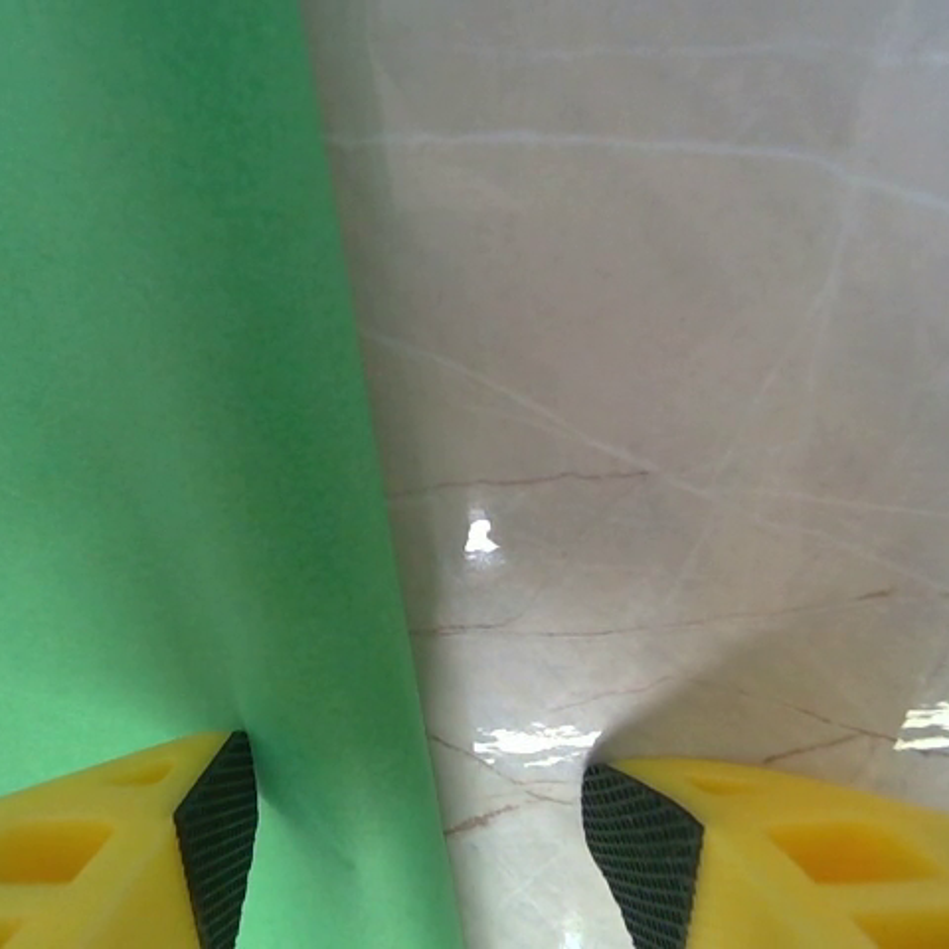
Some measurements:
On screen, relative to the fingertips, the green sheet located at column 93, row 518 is higher.
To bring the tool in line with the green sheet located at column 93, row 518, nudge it left.
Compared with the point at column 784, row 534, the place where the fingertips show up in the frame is lower.
